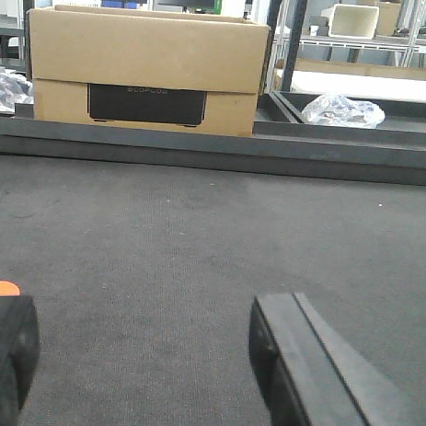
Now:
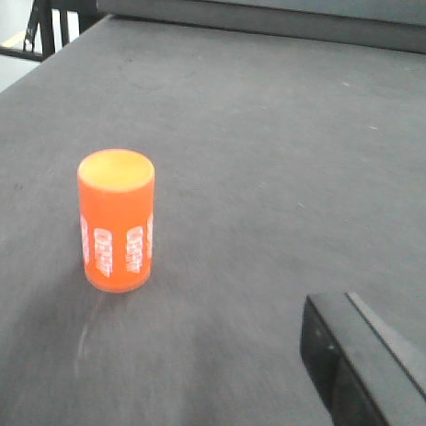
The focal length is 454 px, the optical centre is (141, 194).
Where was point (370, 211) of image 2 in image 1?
[172, 295]
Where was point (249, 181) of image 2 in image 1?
[95, 284]
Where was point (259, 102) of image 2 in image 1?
[106, 221]
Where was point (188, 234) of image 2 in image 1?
[50, 329]
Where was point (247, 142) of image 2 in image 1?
[95, 254]
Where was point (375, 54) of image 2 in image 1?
[191, 174]
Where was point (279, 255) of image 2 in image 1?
[111, 334]
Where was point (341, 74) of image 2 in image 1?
[166, 192]
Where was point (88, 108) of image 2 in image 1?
out of view
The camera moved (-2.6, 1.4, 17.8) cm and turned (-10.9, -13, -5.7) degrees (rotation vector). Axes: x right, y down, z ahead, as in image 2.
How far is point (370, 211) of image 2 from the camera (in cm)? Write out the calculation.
In image 1: (172, 295)
Lens distortion: small
Corrected for the turn = (172, 295) rotated by (10.9, 13, 5.7) degrees = (271, 217)
Shift in x = 271 - 370 = -99 px
Pixels from centre = 271 - 141 = 130 px
Depth = (focal length × move right - pixels from centre × move ahead) / shift = (454 × (-2.6) - 130 × 17.8) / (-99) = (-1180.4 - 2314) / (-99) = -3494.4 / (-99) = 35.3 cm
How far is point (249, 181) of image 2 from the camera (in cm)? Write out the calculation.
In image 1: (95, 284)
Lens distortion: small
Corrected for the turn = (95, 284) rotated by (10.9, 13, 5.7) degrees = (194, 197)
Shift in x = 194 - 249 = -55 px
Pixels from centre = 194 - 141 = 53 px
Depth = (focal length × move right - pixels from centre × move ahead) / shift = (454 × (-2.6) - 53 × 17.8) / (-55) = (-1180.4 - 943.4) / (-55) = -2123.8 / (-55) = 38.6 cm
